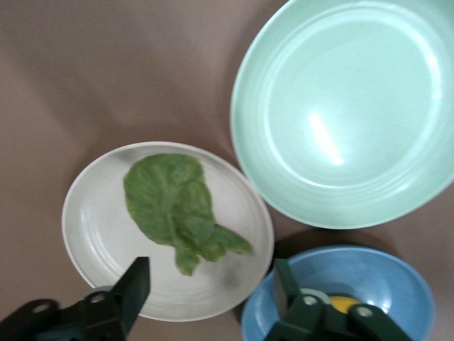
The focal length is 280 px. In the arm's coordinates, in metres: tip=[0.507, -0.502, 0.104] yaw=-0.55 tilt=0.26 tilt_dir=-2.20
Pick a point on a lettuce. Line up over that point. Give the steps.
Lettuce: pixel (169, 203)
Spot straight below the gripper: (220, 202)
Gap right in the image ≈ -0.044 m
Gap up in the image ≈ 0.007 m
Image right, in the arm's axes = (cos(yaw), sin(yaw)) = (cos(-0.55), sin(-0.55)) = (0.853, -0.523)
Image up, in the arm's axes = (-sin(yaw), cos(yaw)) = (0.523, 0.853)
Move = gap right × image right + gap up × image up = -0.044 × (0.853, -0.523) + 0.007 × (0.523, 0.853) = (-0.034, 0.029) m
New position = tip + move = (0.507, -0.502) + (-0.034, 0.029) = (0.473, -0.473) m
Length of the move = √((-0.034)² + 0.029²) = 0.045 m
Already lined up (within 0.02 m)? 0.045 ≥ 0.02, so no
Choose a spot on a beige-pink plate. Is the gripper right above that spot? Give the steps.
Beige-pink plate: pixel (93, 220)
Spot straight below the gripper: (220, 202)
Gap right in the image ≈ -0.125 m
Gap up in the image ≈ -0.018 m
Image right, in the arm's axes = (cos(yaw), sin(yaw)) = (cos(-0.55), sin(-0.55)) = (0.853, -0.523)
Image up, in the arm's axes = (-sin(yaw), cos(yaw)) = (0.523, 0.853)
Move = gap right × image right + gap up × image up = -0.125 × (0.853, -0.523) + (-0.018) × (0.523, 0.853) = (-0.116, 0.050) m
New position = tip + move = (0.507, -0.502) + (-0.116, 0.050) = (0.391, -0.452) m
Length of the move = √((-0.116)² + 0.050²) = 0.126 m
Lined up (within 0.02 m)? 0.126 ≥ 0.02, so no
